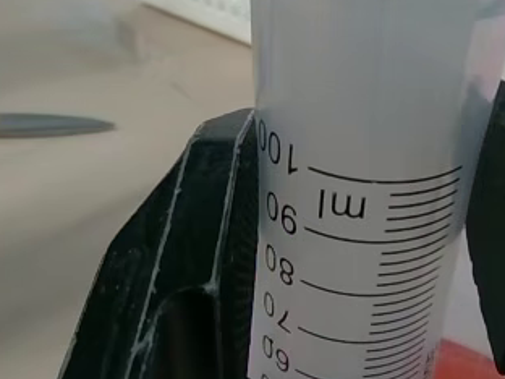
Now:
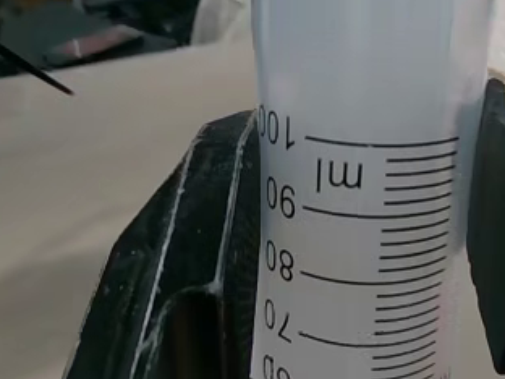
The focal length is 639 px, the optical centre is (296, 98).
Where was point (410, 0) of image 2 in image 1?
moved
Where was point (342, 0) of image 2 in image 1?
moved
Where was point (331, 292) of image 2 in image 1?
moved
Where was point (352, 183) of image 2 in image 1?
moved
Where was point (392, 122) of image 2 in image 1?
moved
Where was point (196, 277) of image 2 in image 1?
on the gripper
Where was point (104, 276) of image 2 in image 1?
on the gripper
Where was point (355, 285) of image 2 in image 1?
moved
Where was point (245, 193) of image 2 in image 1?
on the gripper
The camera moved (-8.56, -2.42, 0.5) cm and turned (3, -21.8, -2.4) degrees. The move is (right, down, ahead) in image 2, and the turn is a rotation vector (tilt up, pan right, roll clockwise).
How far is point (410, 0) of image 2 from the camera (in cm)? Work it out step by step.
Same point in image 1: it moved, so can't triangulate
Depth by eye ≈ 7.8 cm
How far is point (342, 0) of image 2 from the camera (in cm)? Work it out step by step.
Same point in image 1: it moved, so can't triangulate
Depth by eye ≈ 7.9 cm
